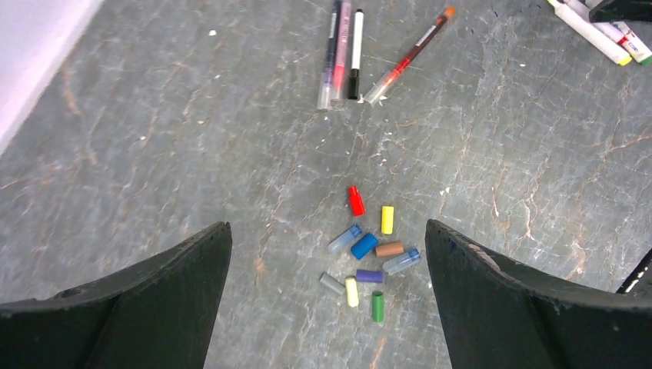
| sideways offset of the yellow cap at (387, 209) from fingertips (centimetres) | right 6.7 |
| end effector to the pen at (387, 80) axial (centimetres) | 25.4 |
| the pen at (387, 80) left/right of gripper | right |
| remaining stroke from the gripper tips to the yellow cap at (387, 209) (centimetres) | 13.7 |
